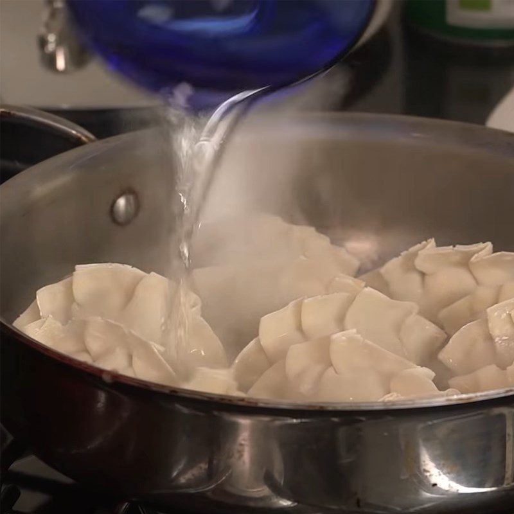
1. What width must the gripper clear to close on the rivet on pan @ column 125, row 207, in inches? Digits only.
0.5
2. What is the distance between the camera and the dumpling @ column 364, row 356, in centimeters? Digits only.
49.8
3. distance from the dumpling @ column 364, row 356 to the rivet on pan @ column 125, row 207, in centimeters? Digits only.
15.3
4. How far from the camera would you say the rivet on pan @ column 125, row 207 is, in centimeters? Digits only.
60.1
